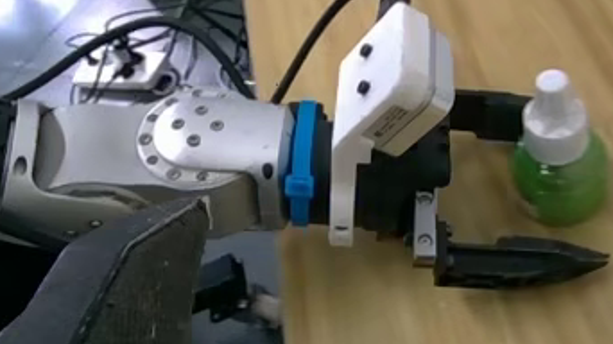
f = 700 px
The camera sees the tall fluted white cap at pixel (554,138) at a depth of 12.0 in.
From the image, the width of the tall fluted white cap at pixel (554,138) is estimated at 1.1 in.
